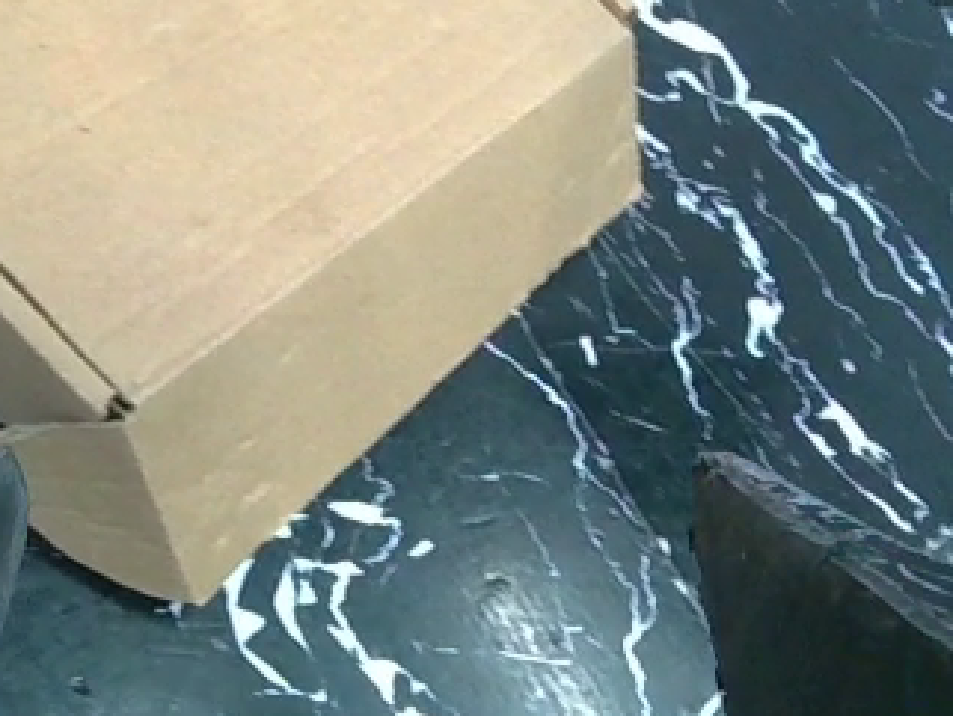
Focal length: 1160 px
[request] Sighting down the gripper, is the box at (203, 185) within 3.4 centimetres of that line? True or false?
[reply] False
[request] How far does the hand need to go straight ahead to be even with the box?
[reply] Roughly 9.1 centimetres
